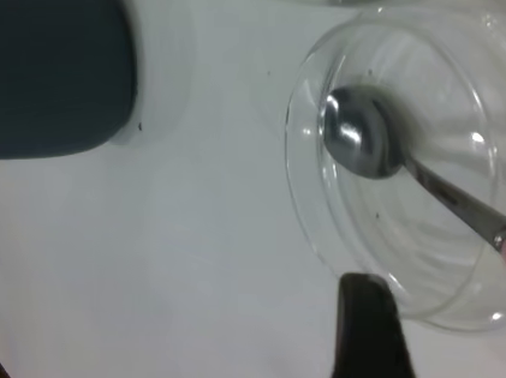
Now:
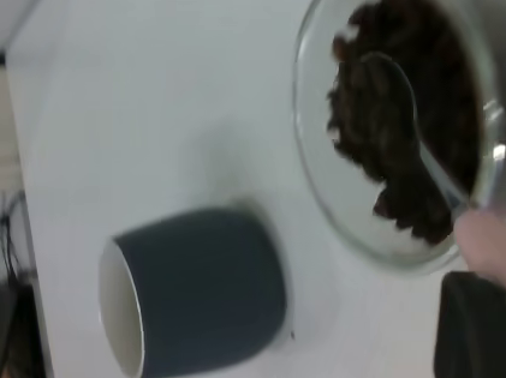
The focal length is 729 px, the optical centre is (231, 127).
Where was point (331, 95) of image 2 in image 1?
out of view
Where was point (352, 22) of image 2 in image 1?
out of view
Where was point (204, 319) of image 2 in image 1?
[25, 93]
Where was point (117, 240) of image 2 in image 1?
out of view
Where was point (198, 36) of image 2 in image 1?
out of view
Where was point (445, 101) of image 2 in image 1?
out of view
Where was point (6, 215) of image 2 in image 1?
out of view
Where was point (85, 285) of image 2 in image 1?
out of view
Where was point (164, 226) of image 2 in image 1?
out of view
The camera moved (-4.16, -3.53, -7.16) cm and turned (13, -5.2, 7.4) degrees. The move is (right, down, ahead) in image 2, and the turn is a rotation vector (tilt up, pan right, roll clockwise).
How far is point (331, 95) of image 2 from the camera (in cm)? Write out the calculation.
In image 1: out of view, so can't triangulate
Depth ≈ 23.8 cm
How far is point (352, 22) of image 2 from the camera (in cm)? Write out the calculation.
In image 1: out of view, so can't triangulate
Depth ≈ 22.5 cm
